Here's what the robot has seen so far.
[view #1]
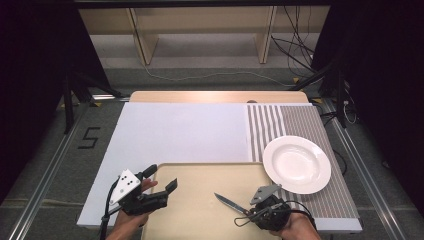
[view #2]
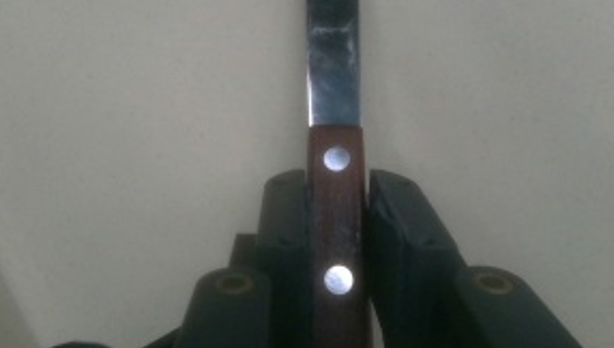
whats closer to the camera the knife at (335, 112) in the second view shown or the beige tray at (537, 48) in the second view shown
knife
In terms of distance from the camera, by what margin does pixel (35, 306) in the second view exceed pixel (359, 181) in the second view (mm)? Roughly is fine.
36
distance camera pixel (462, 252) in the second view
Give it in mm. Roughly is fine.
128
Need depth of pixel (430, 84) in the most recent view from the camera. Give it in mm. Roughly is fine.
136
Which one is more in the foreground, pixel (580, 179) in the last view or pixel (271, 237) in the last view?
pixel (271, 237) in the last view
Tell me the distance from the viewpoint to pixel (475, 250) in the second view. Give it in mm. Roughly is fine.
128
